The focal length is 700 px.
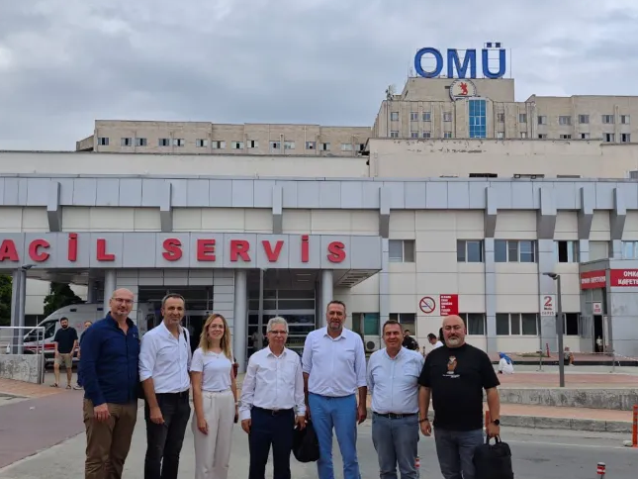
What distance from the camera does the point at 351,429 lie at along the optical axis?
6.60 metres

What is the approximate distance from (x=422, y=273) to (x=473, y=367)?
3313 cm

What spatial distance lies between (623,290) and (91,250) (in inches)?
1026

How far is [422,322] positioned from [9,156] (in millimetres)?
30208

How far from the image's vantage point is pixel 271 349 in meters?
6.66

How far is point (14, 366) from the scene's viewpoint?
18.9 meters

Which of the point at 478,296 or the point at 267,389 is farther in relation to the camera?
the point at 478,296

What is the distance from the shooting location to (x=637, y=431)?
41.8ft

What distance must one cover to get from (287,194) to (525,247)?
45.3ft

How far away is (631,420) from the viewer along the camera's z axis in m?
15.0

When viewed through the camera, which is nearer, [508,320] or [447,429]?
[447,429]

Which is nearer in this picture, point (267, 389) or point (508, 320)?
point (267, 389)

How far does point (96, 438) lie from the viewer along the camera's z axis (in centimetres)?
587

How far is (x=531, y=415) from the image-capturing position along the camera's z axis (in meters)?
15.0

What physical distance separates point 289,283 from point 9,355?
1758cm

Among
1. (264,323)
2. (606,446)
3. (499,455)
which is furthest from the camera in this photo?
(264,323)

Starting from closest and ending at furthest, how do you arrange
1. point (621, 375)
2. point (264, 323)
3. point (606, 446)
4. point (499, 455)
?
point (499, 455)
point (606, 446)
point (621, 375)
point (264, 323)

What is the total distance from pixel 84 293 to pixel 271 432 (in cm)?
4498

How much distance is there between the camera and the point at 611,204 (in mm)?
39562

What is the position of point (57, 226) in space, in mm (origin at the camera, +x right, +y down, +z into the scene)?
(-13676, -686, 37223)

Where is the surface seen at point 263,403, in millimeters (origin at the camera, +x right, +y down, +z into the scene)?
(-513, 1524, 6519)

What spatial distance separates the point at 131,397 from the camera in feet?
19.9

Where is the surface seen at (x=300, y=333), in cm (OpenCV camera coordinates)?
(-91, 456, 3412)
